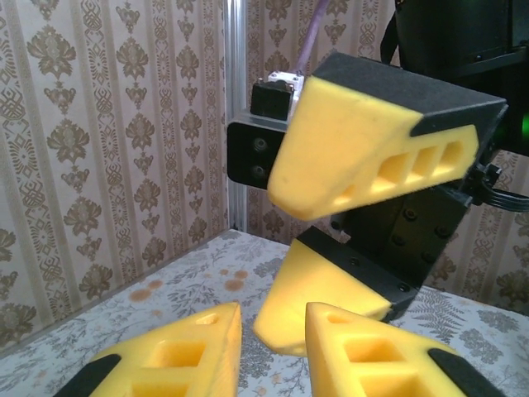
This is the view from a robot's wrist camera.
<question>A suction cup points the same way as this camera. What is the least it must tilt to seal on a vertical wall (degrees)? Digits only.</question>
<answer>19</answer>
